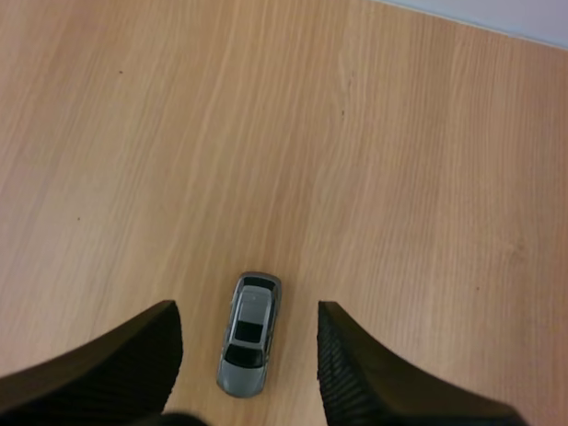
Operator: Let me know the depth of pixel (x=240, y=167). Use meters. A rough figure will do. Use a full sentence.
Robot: Looking through the camera, pixel (x=240, y=167) is about 0.23m away.
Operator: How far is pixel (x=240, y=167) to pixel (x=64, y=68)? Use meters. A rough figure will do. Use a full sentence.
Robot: Pixel (x=64, y=68) lies at a distance from pixel (x=240, y=167) of about 0.13m.
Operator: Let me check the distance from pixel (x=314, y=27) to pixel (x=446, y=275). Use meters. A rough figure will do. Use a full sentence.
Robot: The distance separating pixel (x=314, y=27) and pixel (x=446, y=275) is roughly 0.19m.
